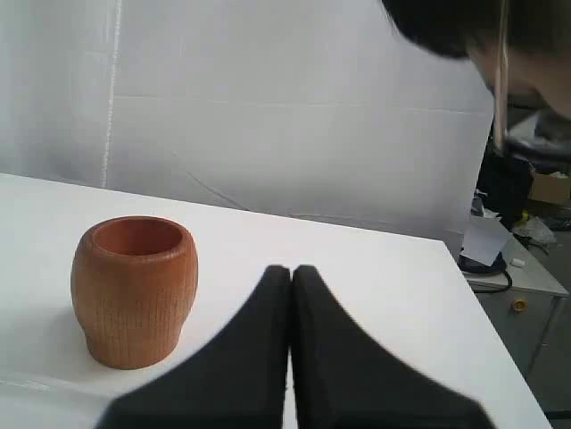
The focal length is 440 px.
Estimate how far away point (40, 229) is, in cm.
58.9
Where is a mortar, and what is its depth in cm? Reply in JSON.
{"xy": [135, 290], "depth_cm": 35.1}
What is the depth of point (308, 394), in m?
0.064
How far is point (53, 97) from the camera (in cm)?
77.5
